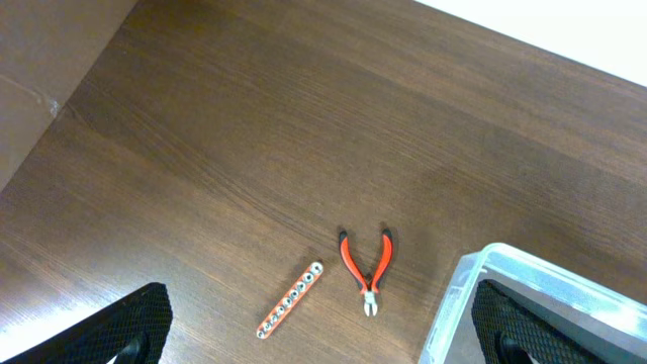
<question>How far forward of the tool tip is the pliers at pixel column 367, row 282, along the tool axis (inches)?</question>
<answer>10.2 inches</answer>
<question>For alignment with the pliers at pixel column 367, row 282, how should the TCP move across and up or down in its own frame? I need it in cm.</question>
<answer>5.7 centimeters to the right and 23.7 centimeters down</answer>
